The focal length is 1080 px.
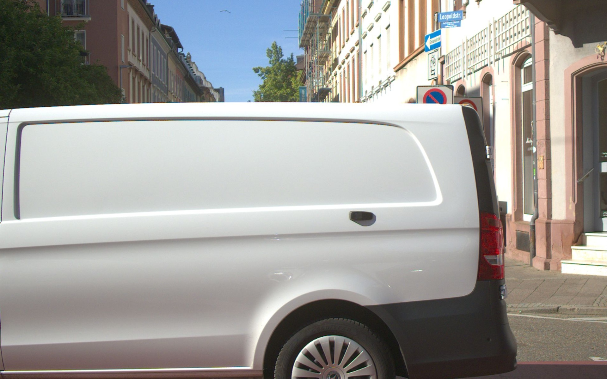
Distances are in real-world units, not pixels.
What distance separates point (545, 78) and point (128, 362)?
1207cm

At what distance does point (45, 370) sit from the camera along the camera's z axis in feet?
20.1

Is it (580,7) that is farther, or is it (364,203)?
(580,7)

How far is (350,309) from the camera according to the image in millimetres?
5893

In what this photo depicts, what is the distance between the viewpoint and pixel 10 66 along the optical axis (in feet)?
91.2

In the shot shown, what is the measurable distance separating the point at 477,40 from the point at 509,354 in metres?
17.1

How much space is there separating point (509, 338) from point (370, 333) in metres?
0.74

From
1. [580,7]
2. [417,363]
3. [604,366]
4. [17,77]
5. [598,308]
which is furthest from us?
[17,77]

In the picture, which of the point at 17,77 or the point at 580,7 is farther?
the point at 17,77

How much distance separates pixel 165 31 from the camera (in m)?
74.2

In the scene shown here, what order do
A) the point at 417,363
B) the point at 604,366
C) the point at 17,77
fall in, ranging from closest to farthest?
the point at 417,363 < the point at 604,366 < the point at 17,77

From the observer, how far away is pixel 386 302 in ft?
19.2

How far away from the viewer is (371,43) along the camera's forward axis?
45.8m

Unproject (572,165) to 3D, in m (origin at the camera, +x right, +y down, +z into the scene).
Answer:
(4.08, -0.30, 16.30)

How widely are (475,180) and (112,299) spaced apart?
211cm

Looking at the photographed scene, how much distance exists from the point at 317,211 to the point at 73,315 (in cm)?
148

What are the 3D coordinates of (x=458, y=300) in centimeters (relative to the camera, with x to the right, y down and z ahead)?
(85, 61, 584)

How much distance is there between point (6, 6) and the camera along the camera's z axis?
30.5m

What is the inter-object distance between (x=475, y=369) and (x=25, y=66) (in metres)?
23.9

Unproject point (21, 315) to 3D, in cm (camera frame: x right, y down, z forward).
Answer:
(-159, 73, 614)

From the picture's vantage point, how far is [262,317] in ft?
19.6

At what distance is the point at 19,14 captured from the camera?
3092 centimetres

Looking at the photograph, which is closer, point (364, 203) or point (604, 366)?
point (364, 203)
